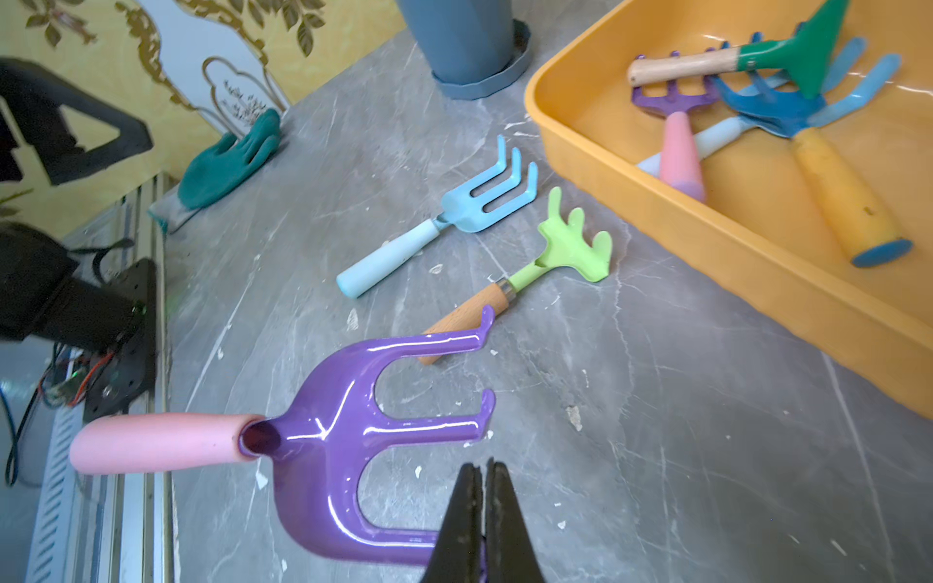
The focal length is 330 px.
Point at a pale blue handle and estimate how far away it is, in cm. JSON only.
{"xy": [367, 272], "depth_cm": 30.9}
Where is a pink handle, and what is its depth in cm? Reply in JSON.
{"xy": [682, 175], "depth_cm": 22.9}
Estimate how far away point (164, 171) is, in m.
0.579
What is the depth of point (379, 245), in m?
0.346
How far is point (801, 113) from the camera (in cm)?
25.7
